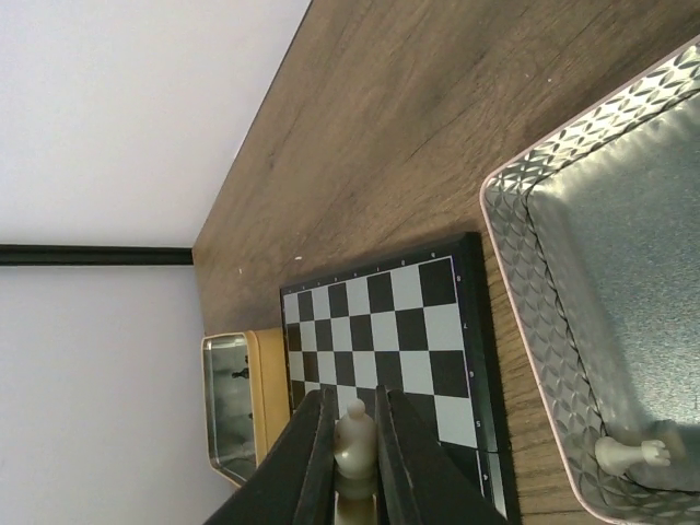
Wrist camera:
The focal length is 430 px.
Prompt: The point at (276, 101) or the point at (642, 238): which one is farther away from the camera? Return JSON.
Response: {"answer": "point at (276, 101)"}

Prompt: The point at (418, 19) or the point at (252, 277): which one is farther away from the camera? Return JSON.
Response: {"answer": "point at (252, 277)"}

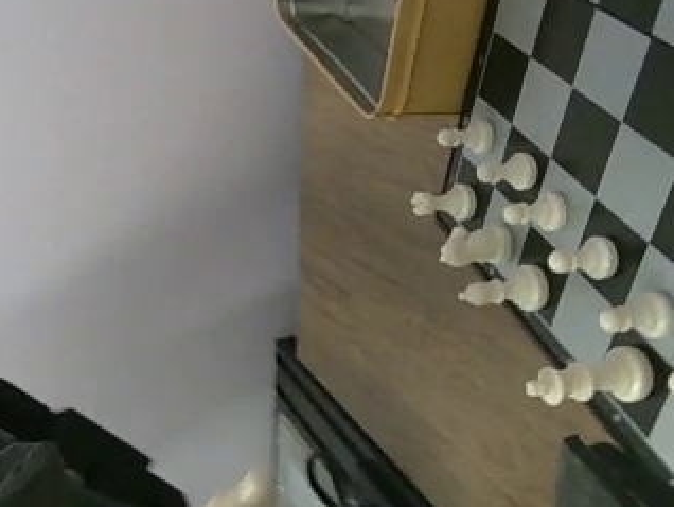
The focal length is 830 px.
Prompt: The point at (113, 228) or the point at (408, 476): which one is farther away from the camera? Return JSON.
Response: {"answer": "point at (113, 228)"}

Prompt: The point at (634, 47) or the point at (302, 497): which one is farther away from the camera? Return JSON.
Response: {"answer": "point at (302, 497)"}

